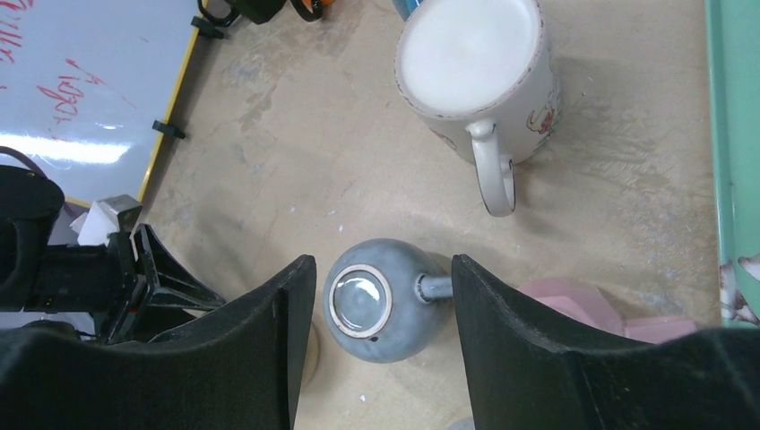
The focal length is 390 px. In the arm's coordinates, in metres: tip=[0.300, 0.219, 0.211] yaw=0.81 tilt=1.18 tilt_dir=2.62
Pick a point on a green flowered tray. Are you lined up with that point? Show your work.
Green flowered tray: at (739, 288)
Where the gripper would land if it went straight down: (503, 286)
Error right in the image ≈ 0.150 m
Error up in the image ≈ -0.005 m
Image right, in the arm's axes = (cos(yaw), sin(yaw)) = (cos(0.81), sin(0.81)) = (0.689, 0.724)
Image up, in the arm's axes = (-sin(yaw), cos(yaw)) = (-0.724, 0.689)
Move = error right × image right + error up × image up = 0.150 × (0.689, 0.724) + (-0.005) × (-0.724, 0.689) = (0.107, 0.105) m
Goal = tip + move = (0.300, 0.219) + (0.107, 0.105) = (0.407, 0.324) m
Length of the move = √(0.107² + 0.105²) = 0.150 m
Lined up (within 0.02 m)? 0.150 ≥ 0.02, so no
